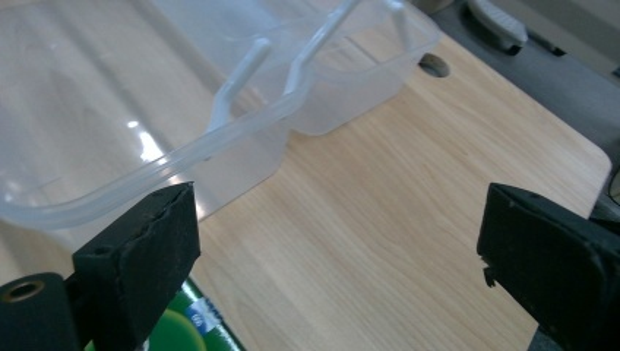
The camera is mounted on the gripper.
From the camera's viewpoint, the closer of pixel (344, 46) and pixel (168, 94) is pixel (168, 94).
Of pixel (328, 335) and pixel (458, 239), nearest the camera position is pixel (328, 335).
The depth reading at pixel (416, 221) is 29 centimetres.
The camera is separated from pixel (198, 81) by 34 centimetres.
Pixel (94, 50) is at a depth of 33 centimetres.
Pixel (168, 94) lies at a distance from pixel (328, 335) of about 27 centimetres.
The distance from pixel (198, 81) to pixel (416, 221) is 26 centimetres.
